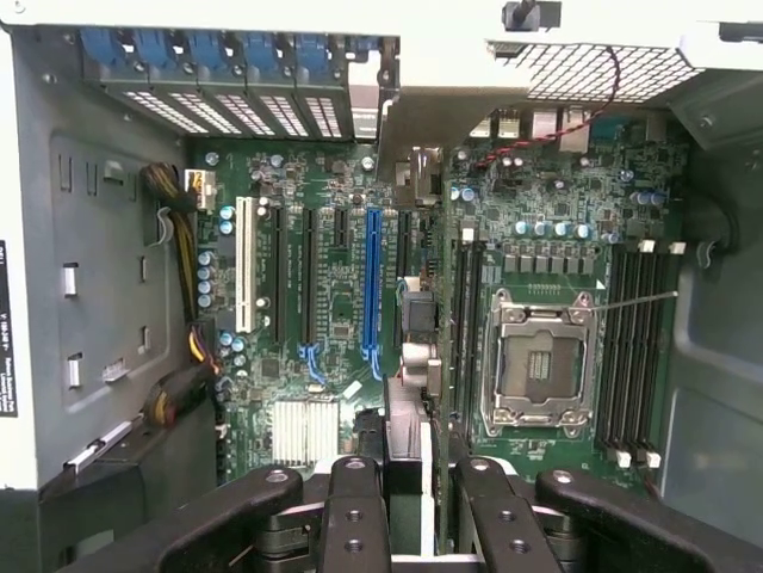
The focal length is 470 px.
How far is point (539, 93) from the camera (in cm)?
25.4
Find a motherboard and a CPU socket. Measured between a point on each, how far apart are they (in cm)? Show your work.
Motherboard: at (539, 235), depth ≈ 30.3 cm
CPU socket: at (539, 346), depth ≈ 31.4 cm
Difference in the image plane ≈ 7.3 cm
Depth difference = 31.4 - 30.3 = 1.1 cm
Distance = √(difference in the image plane² + depth difference²) = √(7.3² + 1.1²) = 7.4 cm
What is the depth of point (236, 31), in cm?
15.6
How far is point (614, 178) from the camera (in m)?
0.31
